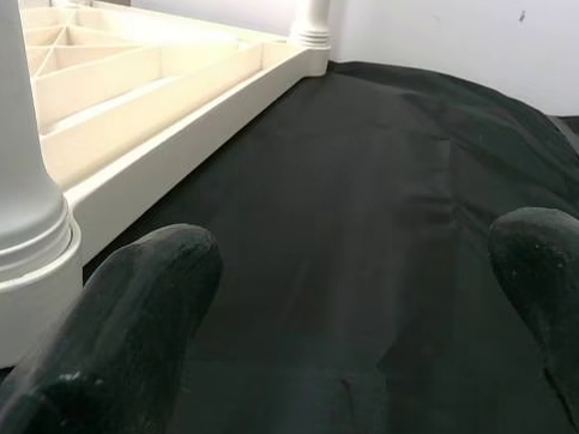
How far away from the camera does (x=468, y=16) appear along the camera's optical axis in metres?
0.560

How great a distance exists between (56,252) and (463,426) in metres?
0.153

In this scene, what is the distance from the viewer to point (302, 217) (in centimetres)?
28.0

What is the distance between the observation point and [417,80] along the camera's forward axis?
0.536m

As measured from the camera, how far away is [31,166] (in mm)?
166

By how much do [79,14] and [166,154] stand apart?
1.331 ft

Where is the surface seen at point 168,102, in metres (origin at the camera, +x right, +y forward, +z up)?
(-0.082, 0.328, 0.078)

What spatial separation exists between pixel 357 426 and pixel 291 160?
22.5cm

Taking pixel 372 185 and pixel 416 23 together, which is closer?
pixel 372 185

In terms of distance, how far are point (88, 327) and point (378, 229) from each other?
0.740ft

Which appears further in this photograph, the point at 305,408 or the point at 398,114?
the point at 398,114

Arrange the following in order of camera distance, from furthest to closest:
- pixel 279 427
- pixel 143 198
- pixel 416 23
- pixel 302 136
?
pixel 416 23 > pixel 302 136 > pixel 143 198 > pixel 279 427

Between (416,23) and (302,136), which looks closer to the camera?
(302,136)

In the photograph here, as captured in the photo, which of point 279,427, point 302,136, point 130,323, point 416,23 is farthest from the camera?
point 416,23

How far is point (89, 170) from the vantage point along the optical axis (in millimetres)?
262

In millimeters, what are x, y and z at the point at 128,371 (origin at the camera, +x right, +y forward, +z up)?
(-21, 65, -20)

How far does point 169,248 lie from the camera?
0.085 metres

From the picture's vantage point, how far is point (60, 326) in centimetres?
6.5

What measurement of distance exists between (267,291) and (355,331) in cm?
4.2

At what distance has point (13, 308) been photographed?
0.167 m

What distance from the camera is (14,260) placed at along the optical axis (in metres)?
0.163

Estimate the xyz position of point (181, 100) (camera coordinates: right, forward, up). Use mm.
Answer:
(-77, 345, 84)

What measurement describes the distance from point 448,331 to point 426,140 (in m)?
0.222
